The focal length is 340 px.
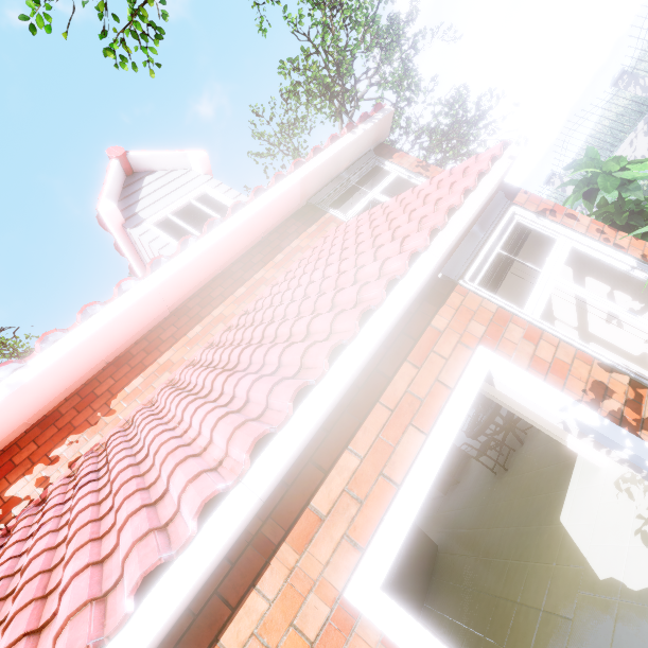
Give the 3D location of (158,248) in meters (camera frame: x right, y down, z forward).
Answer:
(-2.71, -1.24, 5.56)

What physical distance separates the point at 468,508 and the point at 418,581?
5.83ft

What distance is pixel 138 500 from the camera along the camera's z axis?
204 cm

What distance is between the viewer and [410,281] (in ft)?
7.95

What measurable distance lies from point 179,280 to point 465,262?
3.72 metres

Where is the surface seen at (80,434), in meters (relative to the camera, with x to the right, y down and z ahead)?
(-2.85, 1.28, 4.02)

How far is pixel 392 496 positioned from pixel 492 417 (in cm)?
585

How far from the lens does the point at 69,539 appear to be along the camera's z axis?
7.22 feet

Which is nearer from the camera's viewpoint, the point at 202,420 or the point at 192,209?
the point at 202,420

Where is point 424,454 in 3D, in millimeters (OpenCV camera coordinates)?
(603, 776, 2037)

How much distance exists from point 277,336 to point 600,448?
2508 millimetres

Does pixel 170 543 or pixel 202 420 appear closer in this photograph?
pixel 170 543

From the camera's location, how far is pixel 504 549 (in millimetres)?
5160

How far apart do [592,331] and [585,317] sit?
224 millimetres

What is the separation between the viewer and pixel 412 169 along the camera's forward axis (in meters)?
7.19

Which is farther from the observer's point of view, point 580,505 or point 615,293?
point 580,505

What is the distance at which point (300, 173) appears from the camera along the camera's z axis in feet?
19.3

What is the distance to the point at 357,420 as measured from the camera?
216 centimetres

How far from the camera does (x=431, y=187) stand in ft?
12.4

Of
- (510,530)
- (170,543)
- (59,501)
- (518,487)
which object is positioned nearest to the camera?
(170,543)

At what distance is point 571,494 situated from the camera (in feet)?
14.7

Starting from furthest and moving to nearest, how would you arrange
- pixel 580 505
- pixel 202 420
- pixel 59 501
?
pixel 580 505 → pixel 59 501 → pixel 202 420

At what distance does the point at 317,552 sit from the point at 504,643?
4013 mm
